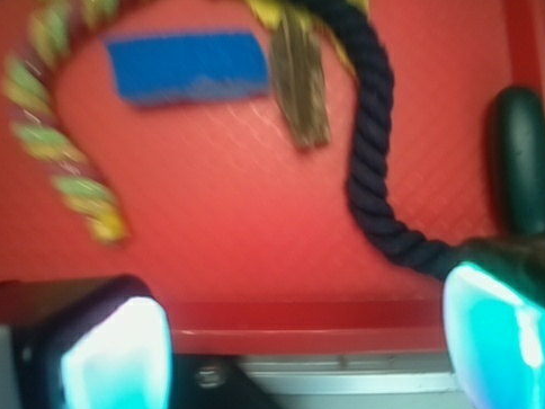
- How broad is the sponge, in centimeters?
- 3.0cm
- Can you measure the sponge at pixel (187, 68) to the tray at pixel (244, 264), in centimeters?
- 9.2cm
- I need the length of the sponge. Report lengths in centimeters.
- 6.8cm
